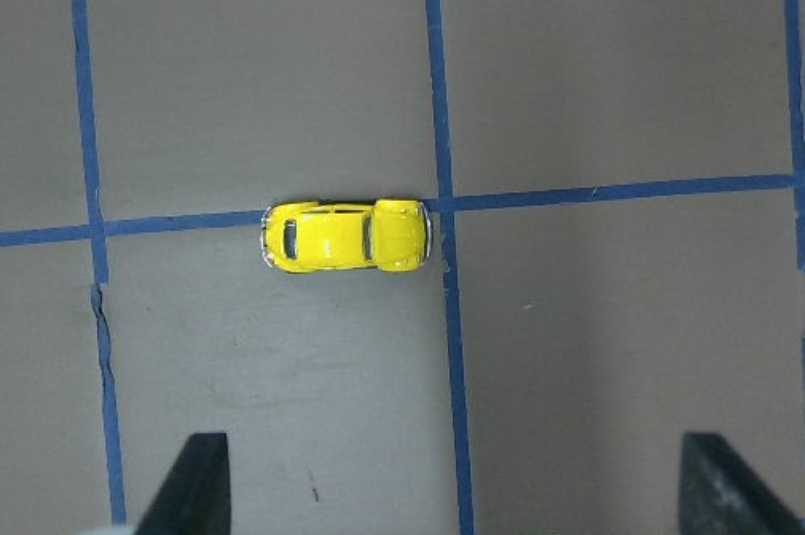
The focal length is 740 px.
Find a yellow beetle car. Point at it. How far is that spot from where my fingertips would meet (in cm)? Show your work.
Where the fingertips would meet: at (448, 450), depth ~ 16.0 cm
Yellow beetle car: at (384, 234), depth ~ 46.8 cm
Forward = object depth - fingertip depth = 46.8 - 16.0 = 30.8 cm
Right of the fingertips ~ -1.8 cm
Down from the fingertips ~ -2.5 cm
Total distance = sqrt(forward**2 + right**2 + down**2) = sqrt(30.8**2 + (-1.8)**2 + (-2.5)**2) = 31.0 cm
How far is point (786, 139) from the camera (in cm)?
50.0
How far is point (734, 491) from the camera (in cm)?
12.3
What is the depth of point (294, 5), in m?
0.50
